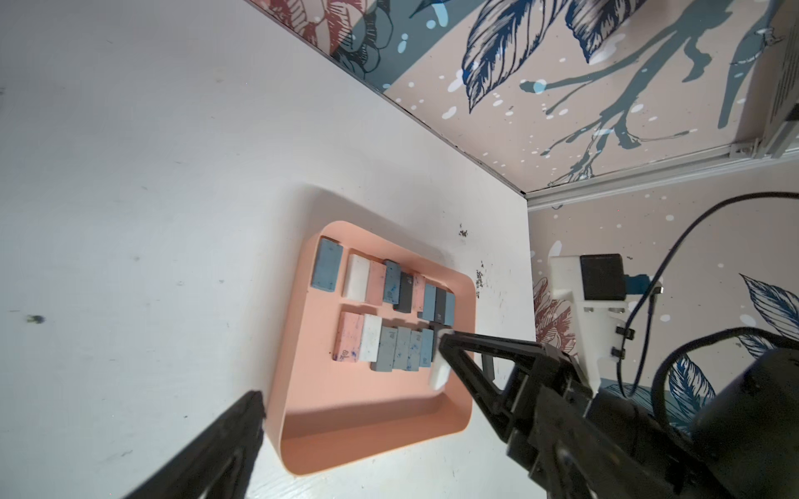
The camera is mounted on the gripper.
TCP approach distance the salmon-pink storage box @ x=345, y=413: 11.6 centimeters
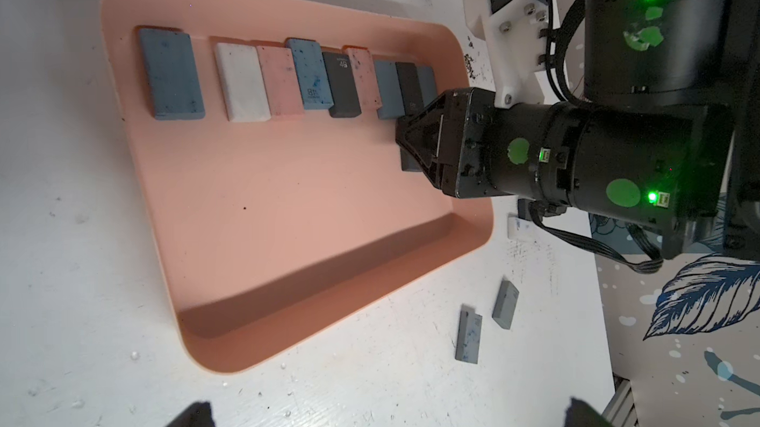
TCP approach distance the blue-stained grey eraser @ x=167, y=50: 15.3 centimeters
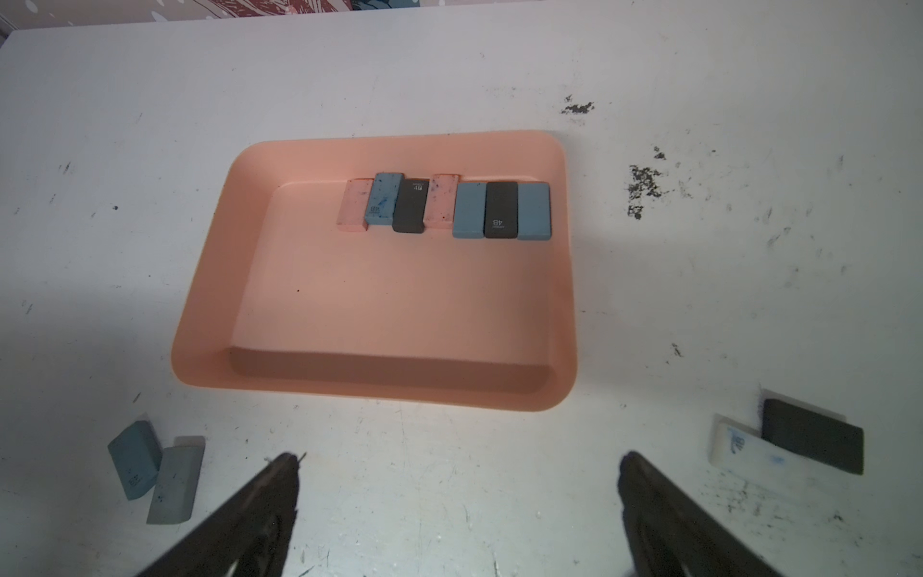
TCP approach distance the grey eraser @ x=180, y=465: 8.7 centimeters
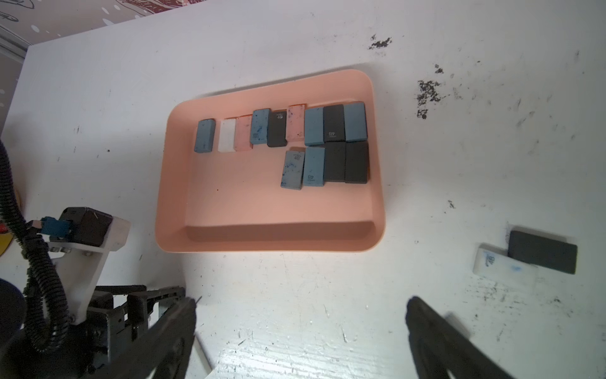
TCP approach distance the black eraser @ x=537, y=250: 9.0 centimeters
